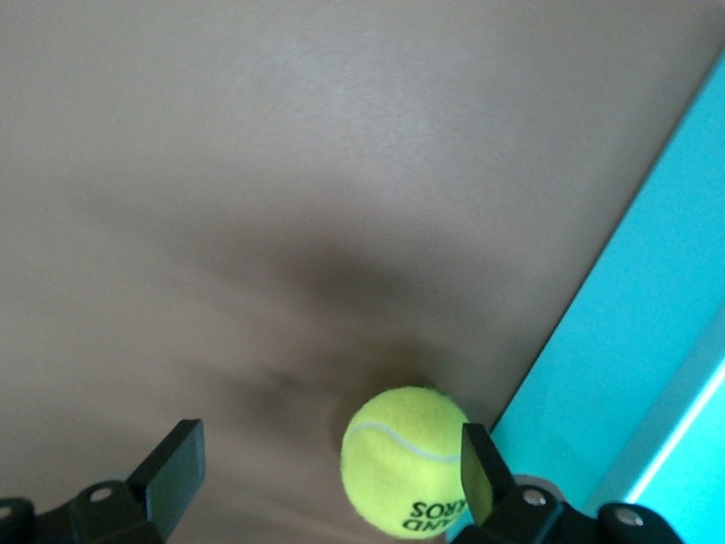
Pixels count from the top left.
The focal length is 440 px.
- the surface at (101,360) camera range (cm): 23
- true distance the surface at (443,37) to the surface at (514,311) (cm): 14
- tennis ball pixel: (406,474)
